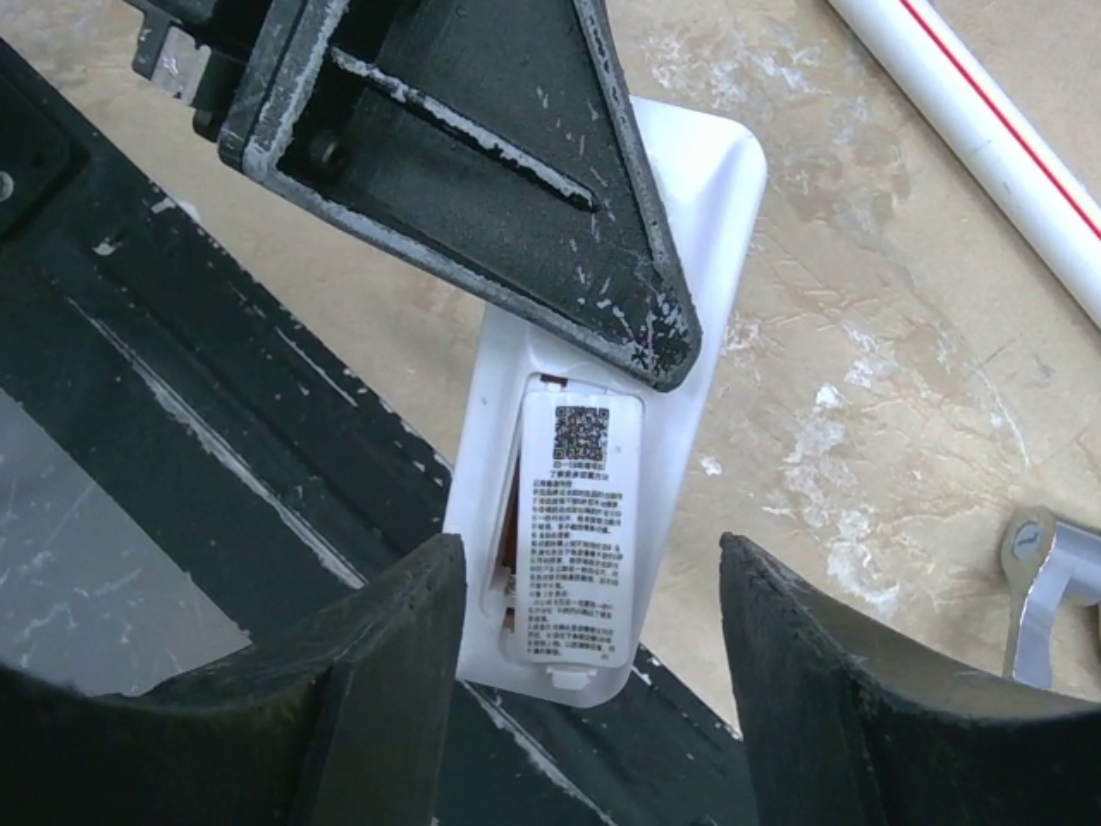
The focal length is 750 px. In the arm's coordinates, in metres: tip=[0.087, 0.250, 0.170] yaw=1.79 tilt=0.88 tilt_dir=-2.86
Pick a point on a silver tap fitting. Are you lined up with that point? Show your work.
Silver tap fitting: pixel (1067, 563)
Where the gripper would land if it went straight down: (592, 555)
Error right in the image ≈ 0.158 m
Error up in the image ≈ -0.016 m
Image right, in the arm's axes = (cos(yaw), sin(yaw)) = (cos(1.79), sin(1.79)) = (-0.217, 0.976)
Image up, in the arm's axes = (-sin(yaw), cos(yaw)) = (-0.976, -0.217)
Move = error right · image right + error up · image up = 0.158 · (-0.217, 0.976) + (-0.016) · (-0.976, -0.217) = (-0.019, 0.158) m
Target = tip + move = (0.087, 0.250) + (-0.019, 0.158) = (0.068, 0.408) m
Length of the move = √((-0.019)² + 0.158²) = 0.159 m
Lined up (within 0.02 m)? 0.159 ≥ 0.02, so no
